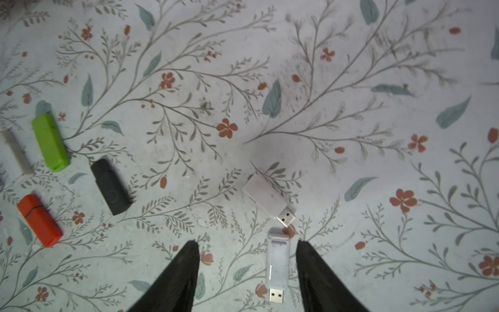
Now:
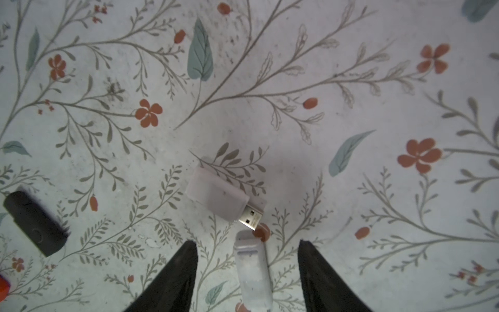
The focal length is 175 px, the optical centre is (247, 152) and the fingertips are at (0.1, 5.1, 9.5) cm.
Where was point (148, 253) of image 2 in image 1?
[197, 230]
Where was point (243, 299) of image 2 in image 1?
[265, 281]
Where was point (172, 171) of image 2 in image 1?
[233, 172]
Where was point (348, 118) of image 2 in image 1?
[362, 165]
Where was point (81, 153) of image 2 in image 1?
[165, 143]
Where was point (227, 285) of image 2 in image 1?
[254, 267]
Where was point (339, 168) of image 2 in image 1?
[351, 197]
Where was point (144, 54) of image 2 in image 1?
[234, 89]
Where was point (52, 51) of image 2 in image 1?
[167, 69]
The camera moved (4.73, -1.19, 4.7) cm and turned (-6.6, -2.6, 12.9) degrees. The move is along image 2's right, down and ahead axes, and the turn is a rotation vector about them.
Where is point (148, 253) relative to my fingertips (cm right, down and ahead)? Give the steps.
In image 1: (197, 230)
Lens distortion: small
Without the rotation = (197, 230) rotated by (6.6, 2.6, -12.9) degrees = (223, 214)
Parallax in x = 223 - 148 = 75 px
Pixels from centre = 223 - 247 = -24 px
Depth = (focal length * move right - pixels from centre * move ahead) / parallax = (175 * 4.73 - (-24) * 4.7) / 75 = (827.75 - (-112.8)) / 75 = 940.55 / 75 = 12.5 cm
Right of the camera ~ -7.1 cm
Down from the camera ~ 6.7 cm
Offset = (right, down, depth) - fingertips = (-7.1, 6.7, 12.5) - (0.1, 5.1, 9.5) = (-7.2, 1.6, 3.0) cm
Would the fingertips close on that exact spot? no
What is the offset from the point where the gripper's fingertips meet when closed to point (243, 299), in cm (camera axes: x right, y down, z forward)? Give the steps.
In image 1: (265, 281)
Lens distortion: small
Without the rotation = (265, 281) rotated by (6.6, 2.6, -12.9) degrees = (296, 246)
Parallax in x = 296 - 243 = 53 px
Pixels from centre = 296 - 247 = 49 px
Depth = (focal length * move right - pixels from centre * move ahead) / parallax = (175 * 4.73 - 49 * 4.7) / 53 = (827.75 - 230.3) / 53 = 597.45 / 53 = 11.3 cm
Right of the camera ~ -0.2 cm
Down from the camera ~ 8.9 cm
Offset = (right, down, depth) - fingertips = (-0.2, 8.9, 11.3) - (0.1, 5.1, 9.5) = (-0.3, 3.8, 1.8) cm
Would the fingertips close on that exact spot? no
